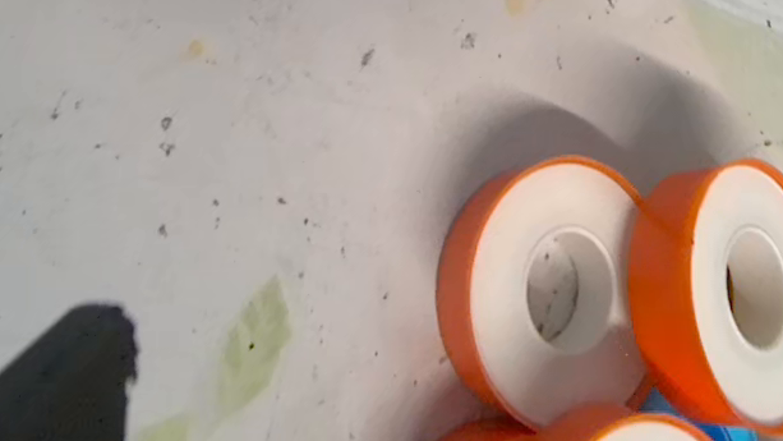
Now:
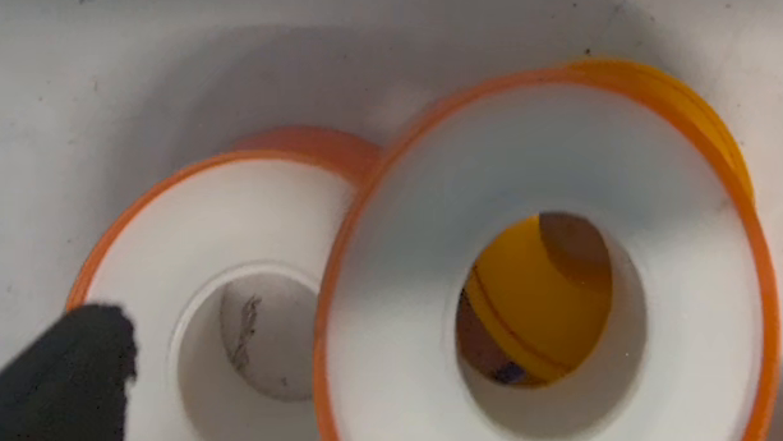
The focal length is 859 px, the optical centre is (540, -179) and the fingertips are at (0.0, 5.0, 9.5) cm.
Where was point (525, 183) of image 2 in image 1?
[753, 218]
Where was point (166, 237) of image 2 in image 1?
[538, 195]
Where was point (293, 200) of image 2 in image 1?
[602, 197]
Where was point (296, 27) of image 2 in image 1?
[568, 112]
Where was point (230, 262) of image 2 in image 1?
[567, 221]
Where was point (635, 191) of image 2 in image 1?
out of view
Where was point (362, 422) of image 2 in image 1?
[695, 301]
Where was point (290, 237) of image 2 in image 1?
[598, 217]
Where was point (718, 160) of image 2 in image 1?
out of view
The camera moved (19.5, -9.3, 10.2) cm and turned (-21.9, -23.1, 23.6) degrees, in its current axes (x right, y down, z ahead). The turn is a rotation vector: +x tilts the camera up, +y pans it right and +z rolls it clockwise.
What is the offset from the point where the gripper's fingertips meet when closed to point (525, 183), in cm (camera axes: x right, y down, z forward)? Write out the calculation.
Same point in image 1: (753, 218)
Lens distortion: small
Without the rotation = (753, 218) rotated by (21.9, 23.1, -23.6) degrees = (1248, -294)
Shift in x = 1248 - 525 = 723 px
Pixels from centre = 1248 - 540 = 708 px
Depth = (focal length * move right - pixels from centre * move ahead) / shift = (859 * 19.5 - 708 * 10.2) / 723 = (16750.5 - 7221.6) / 723 = 9528.9 / 723 = 13.2 cm
Right of the camera ~ -0.2 cm
Down from the camera ~ 5.2 cm
From the fingertips = (right, down, depth) - fingertips = (-0.2, 5.2, 13.2) - (0.0, 5.0, 9.5) = (-0.2, 0.2, 3.7) cm
Between the fingers? no
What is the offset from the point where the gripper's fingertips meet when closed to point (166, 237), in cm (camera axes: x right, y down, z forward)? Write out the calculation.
Same point in image 1: (538, 195)
Lens distortion: small
Without the rotation = (538, 195) rotated by (21.9, 23.1, -23.6) degrees = (975, -234)
Shift in x = 975 - 166 = 809 px
Pixels from centre = 975 - 540 = 435 px
Depth = (focal length * move right - pixels from centre * move ahead) / shift = (859 * 19.5 - 435 * 10.2) / 809 = (16750.5 - 4437) / 809 = 12313.5 / 809 = 15.2 cm
Right of the camera ~ -6.6 cm
Down from the camera ~ 6.9 cm
From the fingertips = (right, down, depth) - fingertips = (-6.6, 6.9, 15.2) - (0.0, 5.0, 9.5) = (-6.6, 1.9, 5.7) cm
Between the fingers? no
